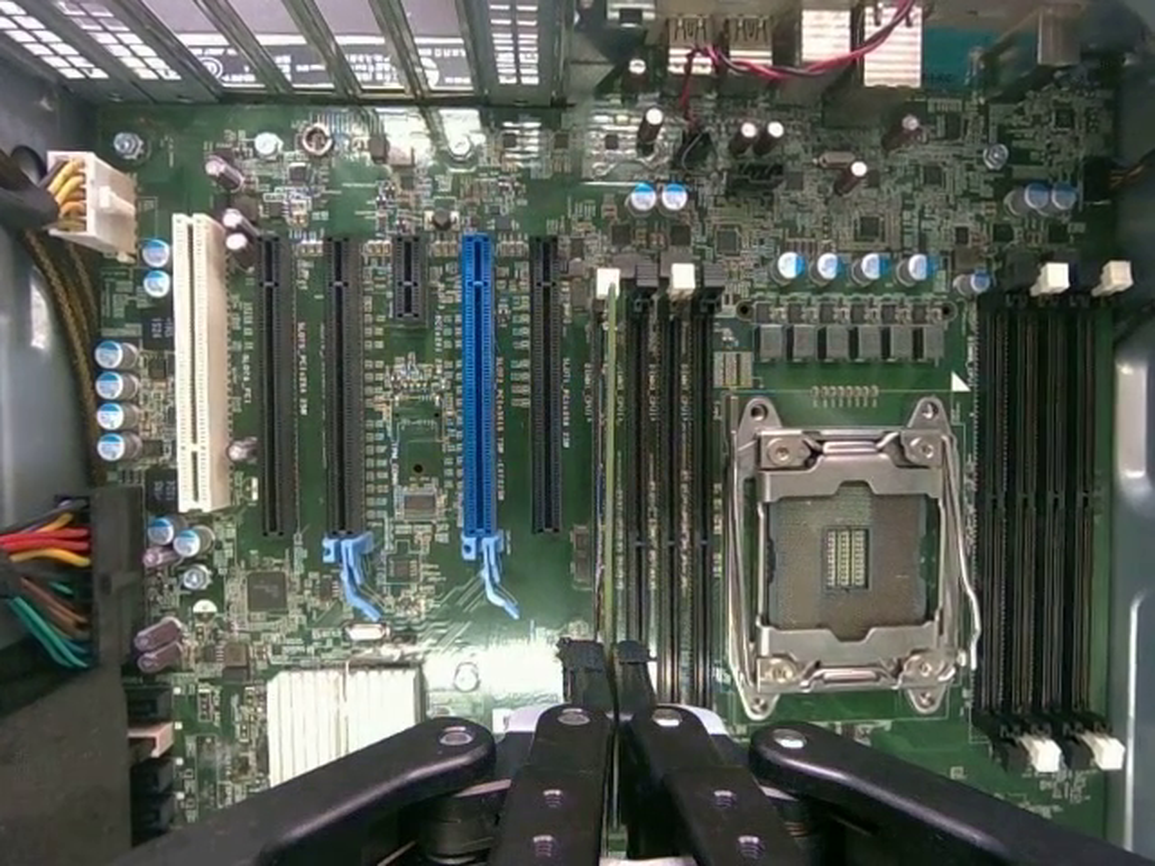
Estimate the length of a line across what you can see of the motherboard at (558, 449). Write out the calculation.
Real span ≈ 31.5 cm
Opposite edges: (105, 449), (1108, 449)
Apparent span = 1108 − 105 = 1003 px
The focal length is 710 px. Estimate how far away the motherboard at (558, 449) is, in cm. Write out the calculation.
Distance from the camera = focal length × real span / apparent span = 710 × 31.5 / 1003 = 22.3 cm
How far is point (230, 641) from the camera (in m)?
0.22
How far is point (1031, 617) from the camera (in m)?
0.23
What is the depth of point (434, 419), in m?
0.22
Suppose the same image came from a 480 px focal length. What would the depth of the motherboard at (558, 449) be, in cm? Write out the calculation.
Distance from the camera = focal length × real span / apparent span = 480 × 31.5 / 1003 = 15.1 cm
